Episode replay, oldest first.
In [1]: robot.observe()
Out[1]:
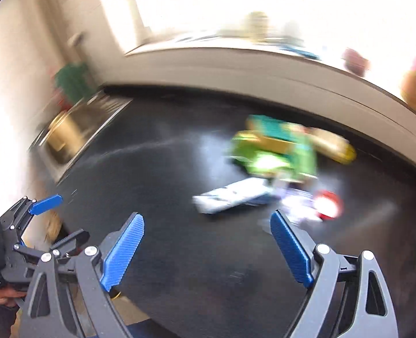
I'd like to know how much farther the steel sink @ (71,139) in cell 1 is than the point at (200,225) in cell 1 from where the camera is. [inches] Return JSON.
{"result_in": 13.5}
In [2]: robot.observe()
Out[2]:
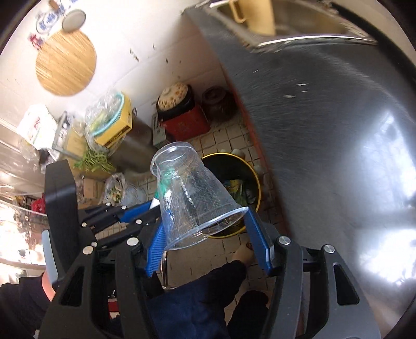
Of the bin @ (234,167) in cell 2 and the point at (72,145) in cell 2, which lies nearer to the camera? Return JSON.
{"result": "bin @ (234,167) in cell 2"}
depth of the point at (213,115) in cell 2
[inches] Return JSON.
{"result_in": 39.4}
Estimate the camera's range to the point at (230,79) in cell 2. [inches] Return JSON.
{"result_in": 8.0}
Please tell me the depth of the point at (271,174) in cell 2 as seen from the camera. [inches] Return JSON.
{"result_in": 6.0}
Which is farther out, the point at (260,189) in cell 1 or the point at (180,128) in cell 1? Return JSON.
{"result": "point at (180,128) in cell 1"}
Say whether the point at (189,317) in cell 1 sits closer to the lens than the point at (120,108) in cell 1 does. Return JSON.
{"result": true}
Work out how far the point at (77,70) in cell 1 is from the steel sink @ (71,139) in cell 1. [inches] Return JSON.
{"result_in": 12.7}
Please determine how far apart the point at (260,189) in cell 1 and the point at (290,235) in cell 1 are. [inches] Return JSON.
{"result_in": 7.5}
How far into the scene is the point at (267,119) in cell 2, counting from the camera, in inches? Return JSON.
{"result_in": 6.5}
